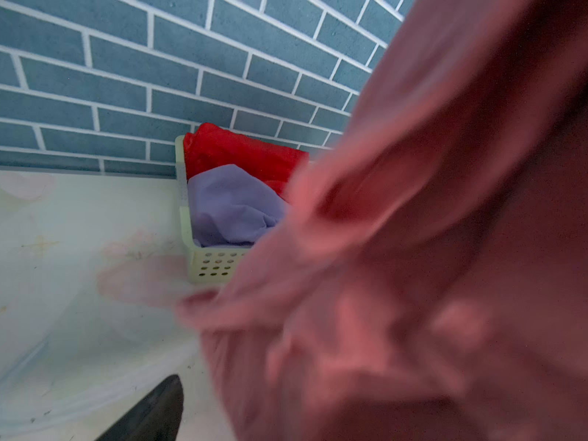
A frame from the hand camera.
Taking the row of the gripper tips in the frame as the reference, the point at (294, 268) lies above it.
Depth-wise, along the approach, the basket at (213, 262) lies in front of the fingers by 0.205 meters.
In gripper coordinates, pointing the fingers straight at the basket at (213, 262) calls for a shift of 0.112 meters to the left and 0.081 meters down.
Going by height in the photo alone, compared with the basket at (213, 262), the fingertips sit lower.
